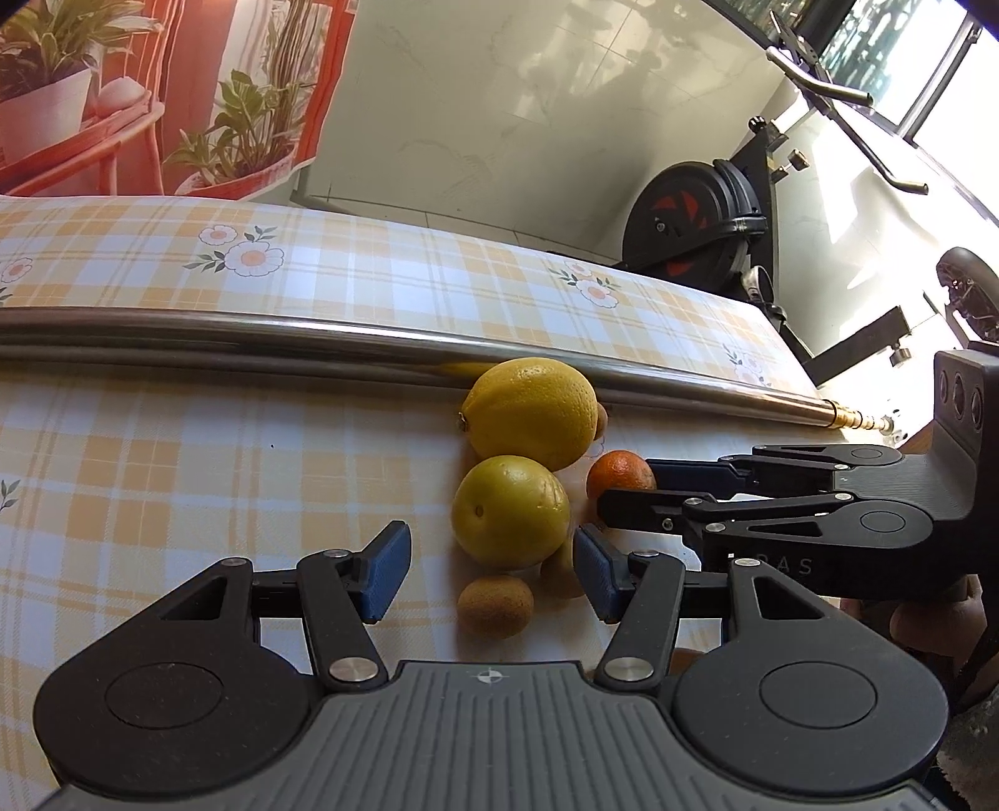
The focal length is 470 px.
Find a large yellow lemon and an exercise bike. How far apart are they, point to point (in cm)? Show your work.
Large yellow lemon: at (529, 407), depth ~ 19.4 cm
Exercise bike: at (702, 223), depth ~ 103.6 cm
Difference across the image ~ 73.0 cm
Depth difference = 103.6 - 19.4 = 84.2 cm
Straight-line distance = sqrt(difference across the image**2 + depth difference**2) = sqrt(73.0**2 + 84.2**2) = 111.4 cm
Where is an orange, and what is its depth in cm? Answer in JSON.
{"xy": [619, 468], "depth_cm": 21.2}
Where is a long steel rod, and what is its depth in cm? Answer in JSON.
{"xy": [182, 339], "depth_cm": 17.4}
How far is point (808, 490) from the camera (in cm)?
17.9
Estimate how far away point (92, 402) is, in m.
0.157
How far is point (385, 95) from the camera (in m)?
0.949
